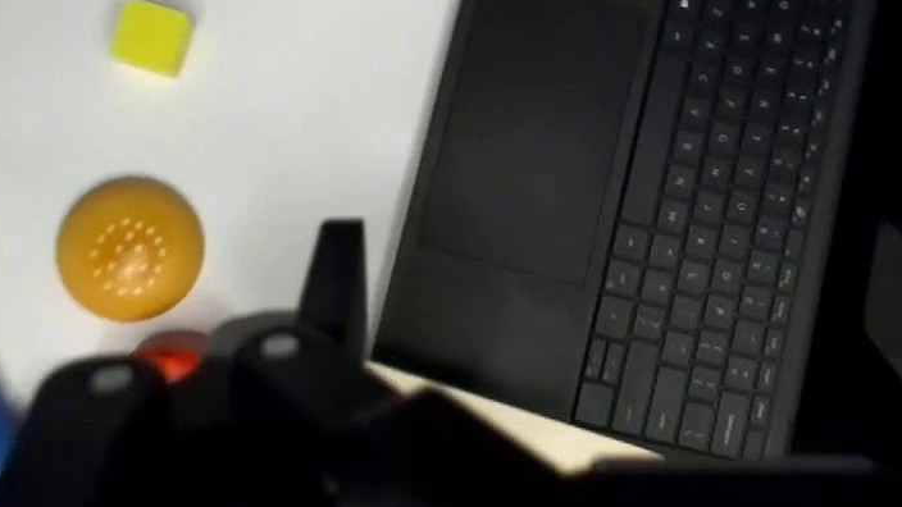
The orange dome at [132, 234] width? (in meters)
0.068 m
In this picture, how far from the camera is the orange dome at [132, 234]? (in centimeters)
45.0 cm
